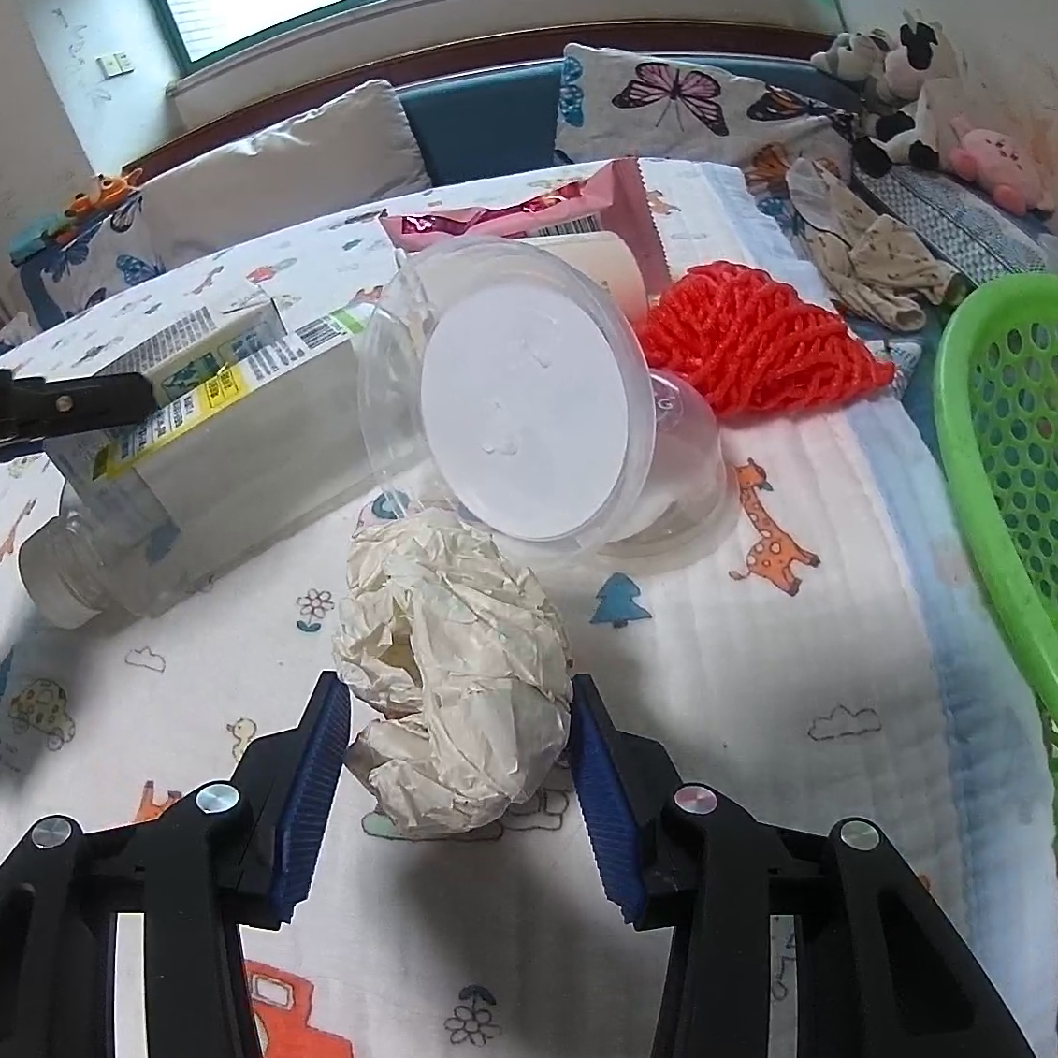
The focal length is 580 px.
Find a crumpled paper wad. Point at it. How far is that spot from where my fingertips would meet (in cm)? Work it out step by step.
Where the fingertips would meet: pixel (459, 701), depth ≈ 12.9 cm
Crumpled paper wad: pixel (450, 667), depth ≈ 9.3 cm
Forward = object depth - fingertip depth = 9.3 - 12.9 = -3.6 cm
Right of the fingertips ≈ -0.2 cm
Down from the fingertips ≈ -1.6 cm
Total distance = sqrt(forward^2 + right^2 + down^2) = sqrt((-3.6)^2 + (-0.2)^2 + (-1.6)^2) = 3.9 cm
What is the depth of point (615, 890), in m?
0.072
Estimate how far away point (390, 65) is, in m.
1.071
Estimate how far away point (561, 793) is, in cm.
12.6
